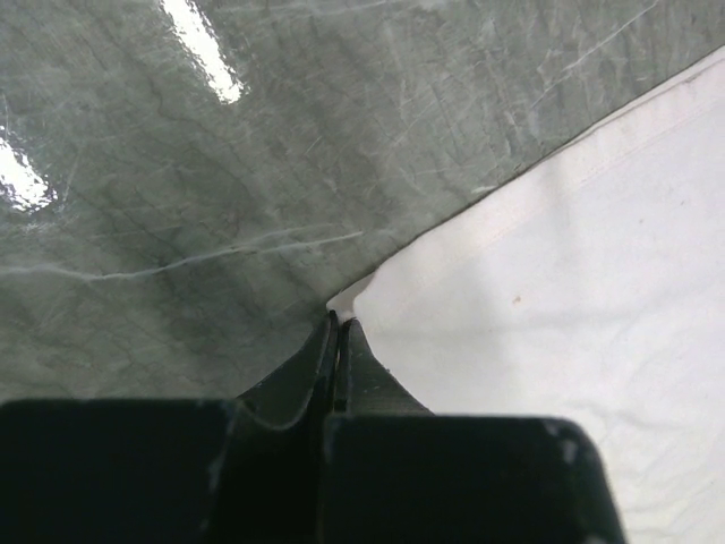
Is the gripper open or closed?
The gripper is closed.
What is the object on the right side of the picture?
A white cloth
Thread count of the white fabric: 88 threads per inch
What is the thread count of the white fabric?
88 threads per inch
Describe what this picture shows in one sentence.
A dark gripper pinches the corner of a white cloth lying on a shiny, grey-green marbled surface.
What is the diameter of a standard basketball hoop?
18 inches (about 46 cm)
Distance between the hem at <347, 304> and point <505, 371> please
approximately 9.9cm
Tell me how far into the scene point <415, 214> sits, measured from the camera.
approximately 16.3cm
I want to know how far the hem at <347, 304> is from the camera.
approximately 16.4cm
